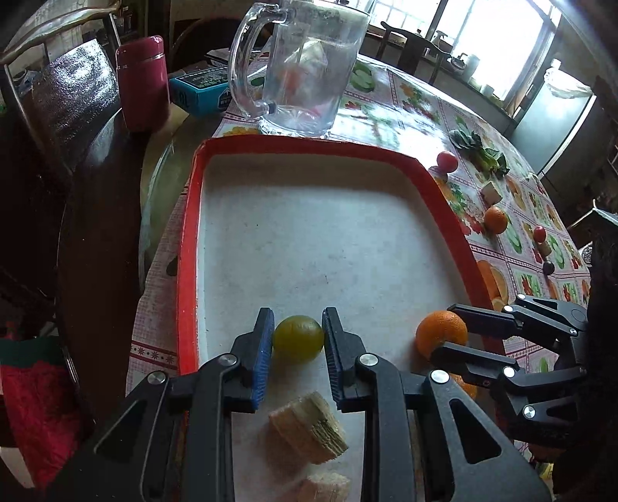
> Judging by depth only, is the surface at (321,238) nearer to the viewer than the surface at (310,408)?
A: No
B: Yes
A: No
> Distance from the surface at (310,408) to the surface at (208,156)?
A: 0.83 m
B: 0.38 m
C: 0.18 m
C: 0.18 m
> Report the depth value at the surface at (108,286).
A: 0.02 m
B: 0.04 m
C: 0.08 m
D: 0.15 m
D: 0.15 m
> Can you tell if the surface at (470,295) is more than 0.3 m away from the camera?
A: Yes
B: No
B: No
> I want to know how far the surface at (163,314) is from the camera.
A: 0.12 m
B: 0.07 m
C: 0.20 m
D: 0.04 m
A: 0.12 m
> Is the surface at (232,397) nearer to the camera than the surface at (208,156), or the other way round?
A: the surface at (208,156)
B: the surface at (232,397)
B: the surface at (232,397)
